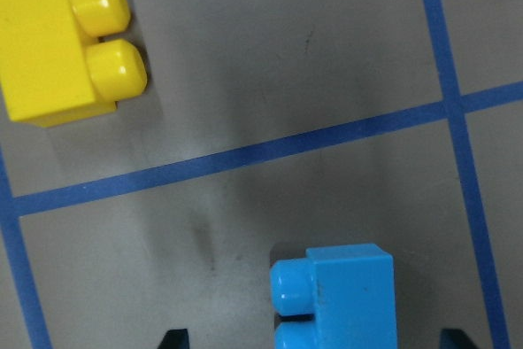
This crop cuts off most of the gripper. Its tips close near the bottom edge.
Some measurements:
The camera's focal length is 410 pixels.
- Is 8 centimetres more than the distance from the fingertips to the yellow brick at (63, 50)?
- No.
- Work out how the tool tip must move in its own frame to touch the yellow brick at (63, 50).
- 10.9 centimetres to the left / 11.4 centimetres up / 2.9 centimetres forward.
